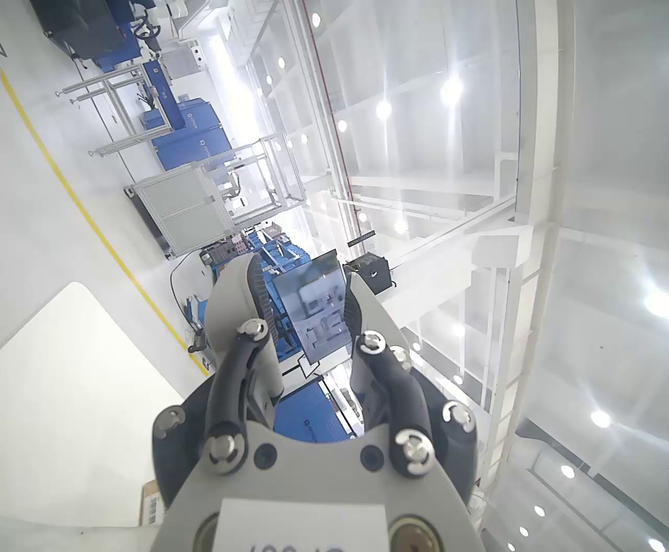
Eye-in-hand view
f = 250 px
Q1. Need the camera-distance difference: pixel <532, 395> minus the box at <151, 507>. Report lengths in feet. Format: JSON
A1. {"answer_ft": 15.5}

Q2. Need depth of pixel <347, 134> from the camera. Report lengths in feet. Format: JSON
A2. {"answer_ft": 18.9}

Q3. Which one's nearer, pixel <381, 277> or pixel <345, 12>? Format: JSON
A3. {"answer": "pixel <381, 277>"}

